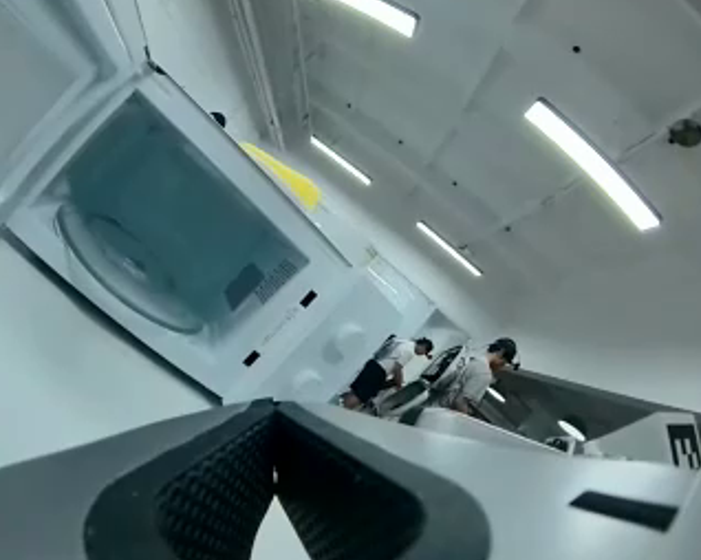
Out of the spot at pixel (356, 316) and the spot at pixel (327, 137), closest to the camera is the spot at pixel (356, 316).
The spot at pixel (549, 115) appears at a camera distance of 1.95 metres.
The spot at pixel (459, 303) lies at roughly 5.98 metres from the camera.
